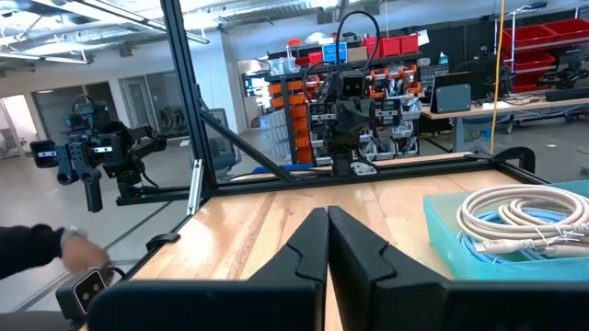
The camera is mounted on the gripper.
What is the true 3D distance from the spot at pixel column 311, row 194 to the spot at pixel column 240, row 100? Around 4565 millimeters.
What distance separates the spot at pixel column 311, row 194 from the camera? The depth is 728 millimeters.
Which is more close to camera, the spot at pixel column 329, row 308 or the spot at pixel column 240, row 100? The spot at pixel column 329, row 308 is closer.
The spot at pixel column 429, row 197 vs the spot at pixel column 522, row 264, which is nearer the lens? The spot at pixel column 522, row 264 is nearer the lens.
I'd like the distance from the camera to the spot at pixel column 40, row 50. Its depth is about 4575 millimeters.
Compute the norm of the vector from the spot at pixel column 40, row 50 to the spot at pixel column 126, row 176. I'd say 5448 millimeters.
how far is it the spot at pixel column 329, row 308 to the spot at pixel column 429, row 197 Around 228 millimeters.
